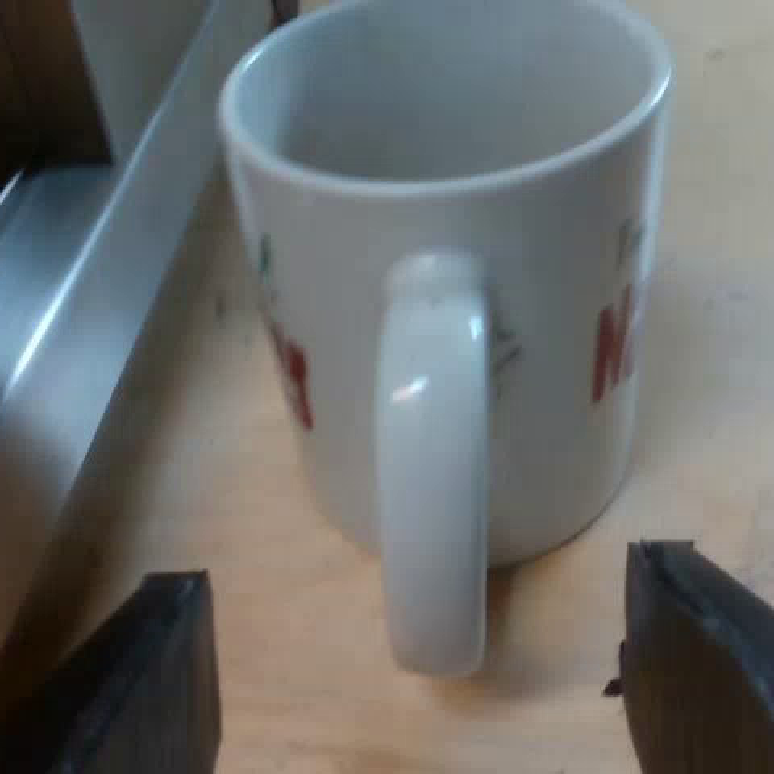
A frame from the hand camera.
Question: After mirroring the image top-to-bottom, is the espresso machine at pixel column 47, row 144 on the left or right side?
Answer: left

Question: If the photo were rotated 90 degrees clockwise, which would be further left: the white mug or the white handle?
Answer: the white handle

